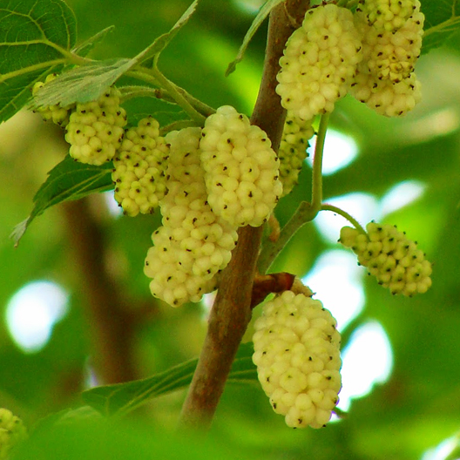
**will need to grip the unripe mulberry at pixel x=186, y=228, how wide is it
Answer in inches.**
0.5 inches.

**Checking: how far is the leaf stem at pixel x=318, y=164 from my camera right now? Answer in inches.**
10.6 inches.

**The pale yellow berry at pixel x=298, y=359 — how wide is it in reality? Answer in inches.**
0.6 inches.

